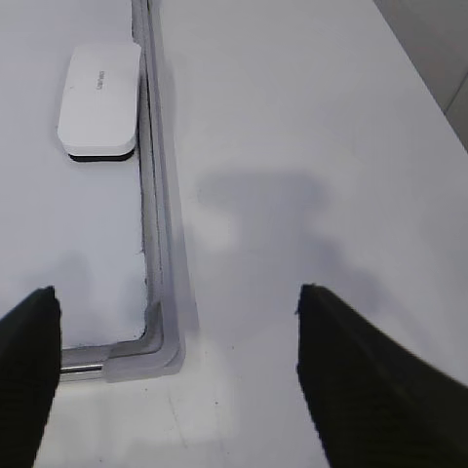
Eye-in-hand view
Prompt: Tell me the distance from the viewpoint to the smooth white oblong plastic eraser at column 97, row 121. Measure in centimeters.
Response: 38 centimeters or so.

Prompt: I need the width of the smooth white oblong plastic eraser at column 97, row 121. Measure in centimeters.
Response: Best guess: 6 centimeters.

